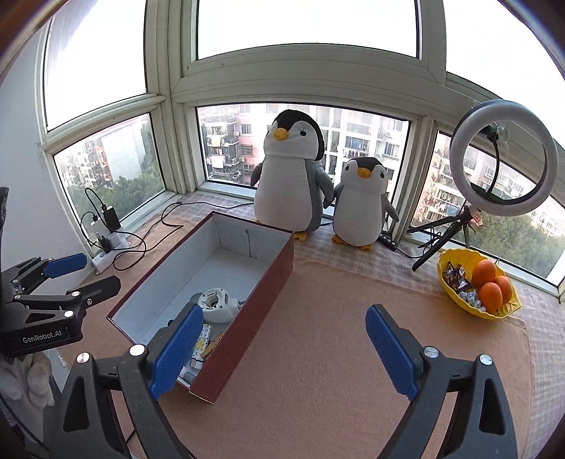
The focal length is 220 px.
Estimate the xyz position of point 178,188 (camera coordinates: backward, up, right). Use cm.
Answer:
(-72.1, 21.3, -38.8)

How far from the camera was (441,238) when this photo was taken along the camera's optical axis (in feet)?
1.370

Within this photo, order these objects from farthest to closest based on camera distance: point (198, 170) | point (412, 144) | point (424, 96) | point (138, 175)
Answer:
point (198, 170)
point (138, 175)
point (412, 144)
point (424, 96)

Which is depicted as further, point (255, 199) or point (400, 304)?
point (255, 199)

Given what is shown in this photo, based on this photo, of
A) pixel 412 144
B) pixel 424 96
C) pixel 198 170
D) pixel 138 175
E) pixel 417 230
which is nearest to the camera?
pixel 424 96

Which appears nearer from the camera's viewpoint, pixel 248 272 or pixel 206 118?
pixel 248 272

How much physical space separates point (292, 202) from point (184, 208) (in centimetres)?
39.1

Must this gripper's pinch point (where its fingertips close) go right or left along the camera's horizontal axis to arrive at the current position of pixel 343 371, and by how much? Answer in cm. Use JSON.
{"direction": "right", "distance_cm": 9.4}

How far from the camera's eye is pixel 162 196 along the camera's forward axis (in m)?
0.692

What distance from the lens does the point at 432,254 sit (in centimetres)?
43.2

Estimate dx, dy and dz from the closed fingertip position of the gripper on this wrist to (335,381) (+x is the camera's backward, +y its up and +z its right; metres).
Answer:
(-0.158, -0.176, 0.080)

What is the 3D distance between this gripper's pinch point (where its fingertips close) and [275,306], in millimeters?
280

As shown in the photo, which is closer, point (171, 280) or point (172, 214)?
point (171, 280)

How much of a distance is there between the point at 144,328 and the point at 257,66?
24.20 inches

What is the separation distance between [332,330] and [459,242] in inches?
19.21

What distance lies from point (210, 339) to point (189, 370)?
6.8 centimetres

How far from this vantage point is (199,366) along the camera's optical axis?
293 mm

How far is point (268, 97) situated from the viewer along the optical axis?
1.509 ft

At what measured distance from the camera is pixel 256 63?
1.252ft

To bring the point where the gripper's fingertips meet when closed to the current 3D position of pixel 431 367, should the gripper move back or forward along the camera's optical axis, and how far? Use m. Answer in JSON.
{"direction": "back", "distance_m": 0.071}

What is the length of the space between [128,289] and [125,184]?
1.204 feet

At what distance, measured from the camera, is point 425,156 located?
1.262ft

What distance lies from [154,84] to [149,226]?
47.1 cm

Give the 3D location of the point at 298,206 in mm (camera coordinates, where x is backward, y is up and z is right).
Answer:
(-504, 92, 36)

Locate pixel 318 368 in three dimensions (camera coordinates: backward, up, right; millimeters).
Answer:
(-306, -196, 56)

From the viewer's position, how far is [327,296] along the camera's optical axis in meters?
0.415

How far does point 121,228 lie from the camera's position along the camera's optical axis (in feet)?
1.661
